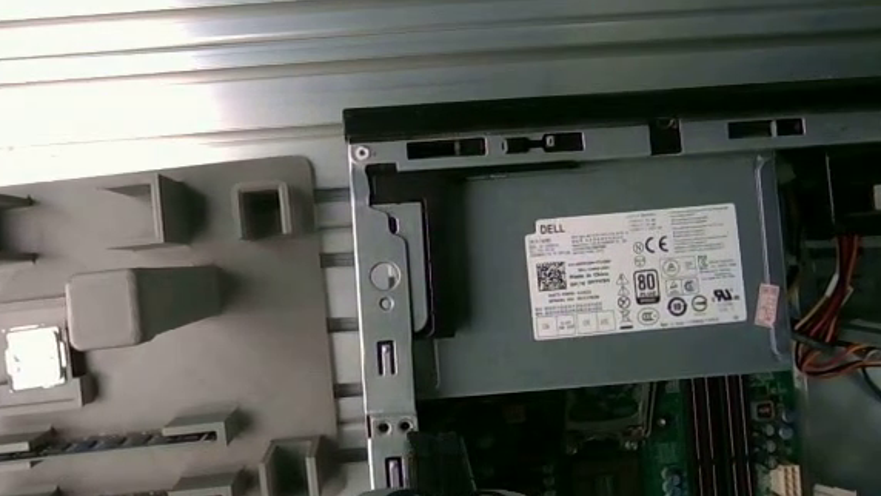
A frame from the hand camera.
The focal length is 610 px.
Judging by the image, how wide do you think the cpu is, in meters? ~0.035 metres
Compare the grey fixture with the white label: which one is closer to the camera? the white label
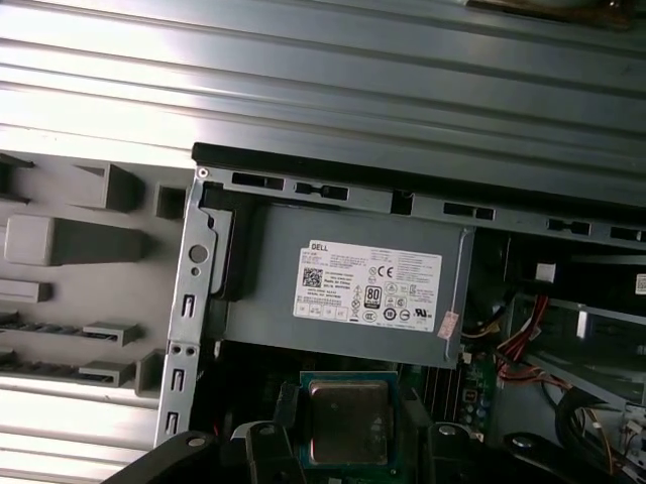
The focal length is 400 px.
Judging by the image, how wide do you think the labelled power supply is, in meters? ~0.078 metres
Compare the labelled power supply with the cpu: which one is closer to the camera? the cpu
